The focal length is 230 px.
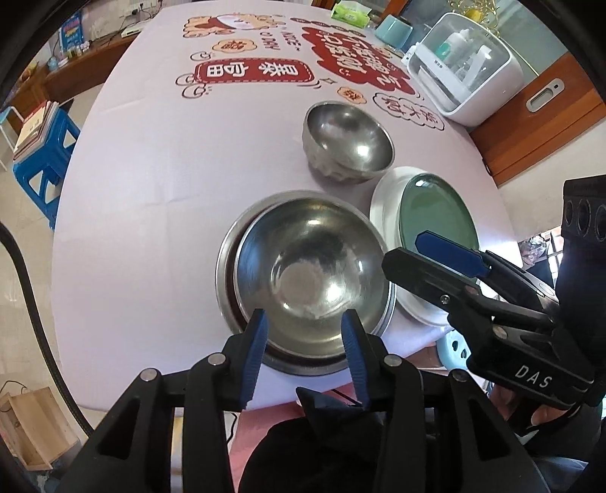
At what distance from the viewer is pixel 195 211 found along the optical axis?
0.216 m

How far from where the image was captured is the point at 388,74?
419 millimetres

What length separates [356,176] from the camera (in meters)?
0.226

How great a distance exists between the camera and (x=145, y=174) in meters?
0.209

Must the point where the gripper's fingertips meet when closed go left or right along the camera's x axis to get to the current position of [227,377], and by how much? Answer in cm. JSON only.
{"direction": "left", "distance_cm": 2.6}

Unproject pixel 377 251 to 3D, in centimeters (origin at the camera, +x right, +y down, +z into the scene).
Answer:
(6.5, -0.5, 19.1)

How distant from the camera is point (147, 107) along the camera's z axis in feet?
0.749

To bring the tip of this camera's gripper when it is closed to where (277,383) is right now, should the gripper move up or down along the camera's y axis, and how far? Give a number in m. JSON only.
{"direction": "down", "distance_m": 0.084}

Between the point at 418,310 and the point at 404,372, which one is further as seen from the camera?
the point at 418,310

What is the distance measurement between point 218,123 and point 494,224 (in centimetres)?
54.5

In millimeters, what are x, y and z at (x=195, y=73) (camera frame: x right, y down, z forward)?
(-175, -305, 265)

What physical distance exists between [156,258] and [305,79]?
365 mm

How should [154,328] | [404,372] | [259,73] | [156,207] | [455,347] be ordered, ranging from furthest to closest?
[455,347], [259,73], [156,207], [154,328], [404,372]

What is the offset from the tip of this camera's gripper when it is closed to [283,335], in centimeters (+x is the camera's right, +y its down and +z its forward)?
(-1.3, 2.3, 3.6)

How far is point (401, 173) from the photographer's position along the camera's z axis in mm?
283

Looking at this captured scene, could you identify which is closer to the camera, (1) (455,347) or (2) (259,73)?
(2) (259,73)

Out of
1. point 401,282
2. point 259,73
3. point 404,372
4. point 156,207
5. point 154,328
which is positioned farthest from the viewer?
point 259,73

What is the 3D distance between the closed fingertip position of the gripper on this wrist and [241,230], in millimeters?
82

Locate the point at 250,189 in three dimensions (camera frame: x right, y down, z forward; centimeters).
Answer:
(-5.5, -7.3, 23.8)

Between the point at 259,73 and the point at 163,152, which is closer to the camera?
the point at 163,152

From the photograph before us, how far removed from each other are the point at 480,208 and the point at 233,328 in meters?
0.492

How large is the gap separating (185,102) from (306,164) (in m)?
0.202

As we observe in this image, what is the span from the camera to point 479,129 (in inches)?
17.62

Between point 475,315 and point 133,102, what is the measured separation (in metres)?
0.443

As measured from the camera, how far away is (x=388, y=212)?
25.4 centimetres

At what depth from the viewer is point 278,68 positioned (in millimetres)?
312

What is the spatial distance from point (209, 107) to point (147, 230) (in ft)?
0.615
